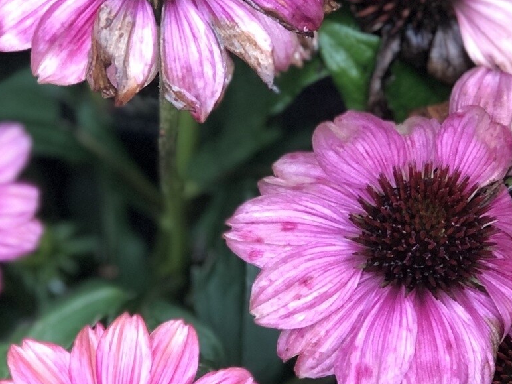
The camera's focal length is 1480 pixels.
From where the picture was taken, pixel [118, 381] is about 30.5 centimeters away.
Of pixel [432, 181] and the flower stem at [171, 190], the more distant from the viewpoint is the flower stem at [171, 190].
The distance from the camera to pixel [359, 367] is 29.5 centimeters.
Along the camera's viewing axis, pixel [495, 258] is 30.1 centimeters out.
